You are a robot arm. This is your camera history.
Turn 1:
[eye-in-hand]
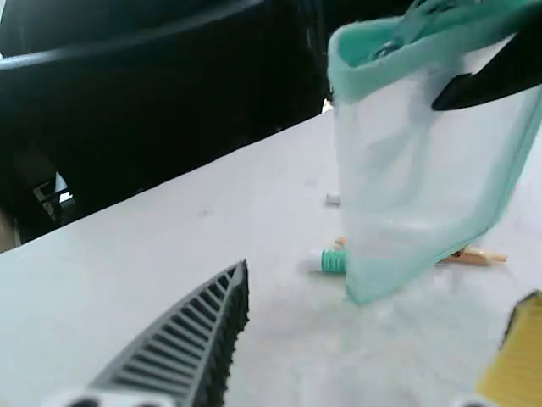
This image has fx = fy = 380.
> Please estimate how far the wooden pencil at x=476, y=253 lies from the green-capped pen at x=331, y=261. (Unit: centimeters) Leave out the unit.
12.3
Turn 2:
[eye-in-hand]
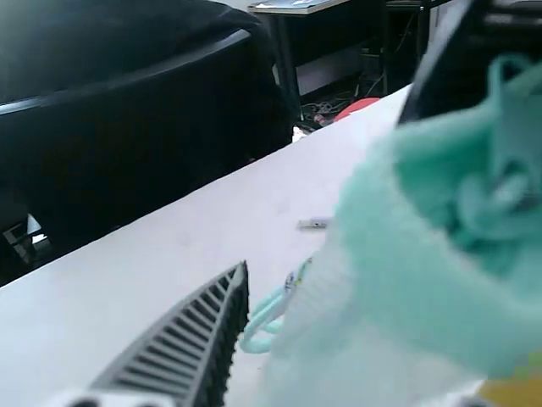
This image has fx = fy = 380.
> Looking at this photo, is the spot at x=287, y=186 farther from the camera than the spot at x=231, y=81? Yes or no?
No
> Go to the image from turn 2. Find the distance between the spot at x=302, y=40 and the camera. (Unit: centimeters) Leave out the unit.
227.4
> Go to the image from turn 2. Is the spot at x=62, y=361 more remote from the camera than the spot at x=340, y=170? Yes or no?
No
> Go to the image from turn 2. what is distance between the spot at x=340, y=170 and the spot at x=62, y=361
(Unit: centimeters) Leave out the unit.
38.4
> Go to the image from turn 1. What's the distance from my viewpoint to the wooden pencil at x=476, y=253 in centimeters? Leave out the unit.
33.0
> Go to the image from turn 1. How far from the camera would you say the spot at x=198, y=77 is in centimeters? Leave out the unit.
62.5
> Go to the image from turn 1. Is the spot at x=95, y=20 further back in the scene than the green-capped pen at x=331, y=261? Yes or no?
Yes
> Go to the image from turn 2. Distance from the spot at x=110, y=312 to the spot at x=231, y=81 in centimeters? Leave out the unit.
44.4
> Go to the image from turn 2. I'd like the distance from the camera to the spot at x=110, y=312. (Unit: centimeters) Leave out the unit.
38.7
